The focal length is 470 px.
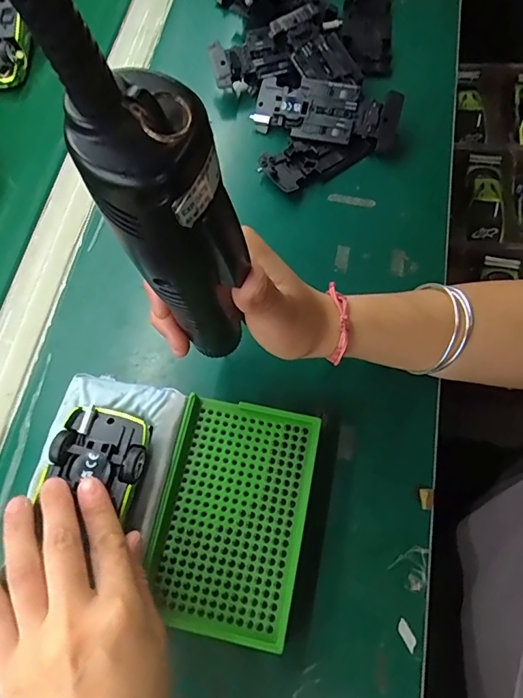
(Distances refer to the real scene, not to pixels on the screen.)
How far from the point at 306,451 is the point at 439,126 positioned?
1.136 ft

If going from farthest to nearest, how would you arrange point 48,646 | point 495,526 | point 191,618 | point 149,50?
point 149,50
point 495,526
point 191,618
point 48,646

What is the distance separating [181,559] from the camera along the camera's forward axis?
29.2cm

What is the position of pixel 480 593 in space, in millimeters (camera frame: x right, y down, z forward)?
(147, 164, 313)

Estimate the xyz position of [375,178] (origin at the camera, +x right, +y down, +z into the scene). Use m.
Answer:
(0.099, -0.147, 0.405)

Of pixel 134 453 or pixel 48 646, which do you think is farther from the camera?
pixel 134 453

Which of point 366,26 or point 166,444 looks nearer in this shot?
point 166,444

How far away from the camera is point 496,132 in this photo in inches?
24.65

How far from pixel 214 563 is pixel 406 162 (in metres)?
0.361

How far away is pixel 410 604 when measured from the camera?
11.43 inches

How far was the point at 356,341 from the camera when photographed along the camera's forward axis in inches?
11.39

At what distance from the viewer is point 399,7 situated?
480 millimetres

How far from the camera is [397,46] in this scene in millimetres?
493

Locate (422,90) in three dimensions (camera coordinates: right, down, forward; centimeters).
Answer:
(16.7, -26.7, 48.4)

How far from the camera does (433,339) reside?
30.2 centimetres

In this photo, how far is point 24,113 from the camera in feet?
1.578

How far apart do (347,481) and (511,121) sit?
580 millimetres

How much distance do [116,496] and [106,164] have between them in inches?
8.09

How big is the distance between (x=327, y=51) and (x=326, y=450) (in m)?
0.348

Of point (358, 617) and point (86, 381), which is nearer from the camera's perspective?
point (358, 617)

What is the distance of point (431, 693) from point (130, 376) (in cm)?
42.4

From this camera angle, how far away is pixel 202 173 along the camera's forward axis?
129 mm

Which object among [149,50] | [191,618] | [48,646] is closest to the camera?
[48,646]
